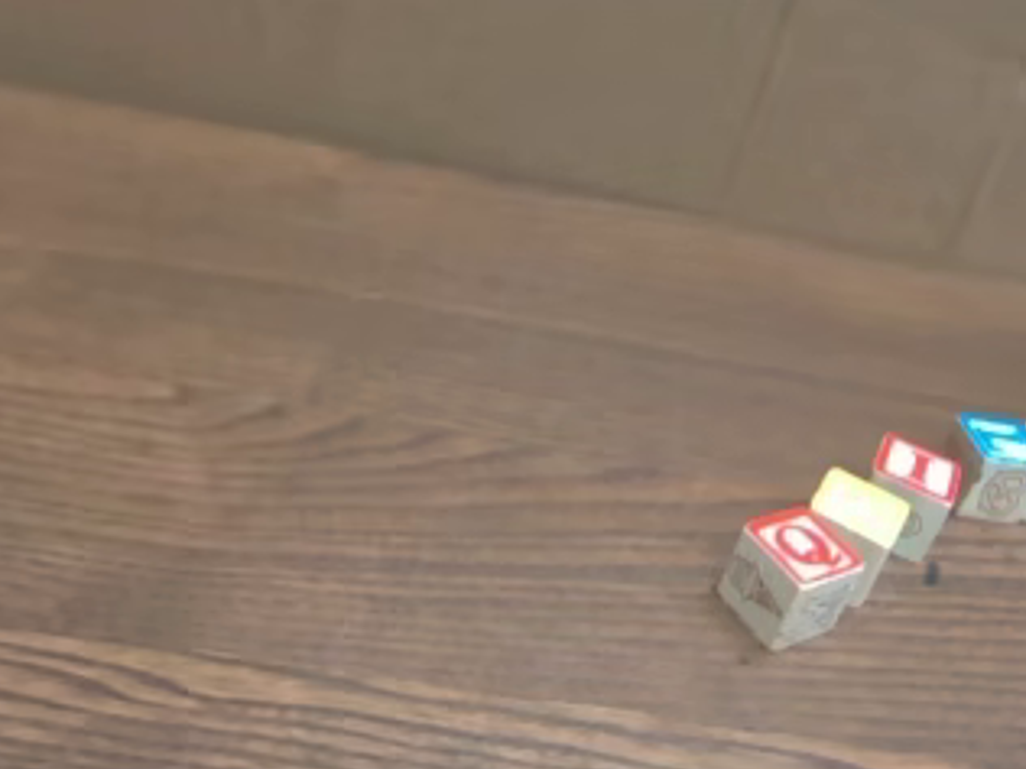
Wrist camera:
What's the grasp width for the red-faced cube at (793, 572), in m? 0.04 m
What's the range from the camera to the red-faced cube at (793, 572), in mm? 323 mm
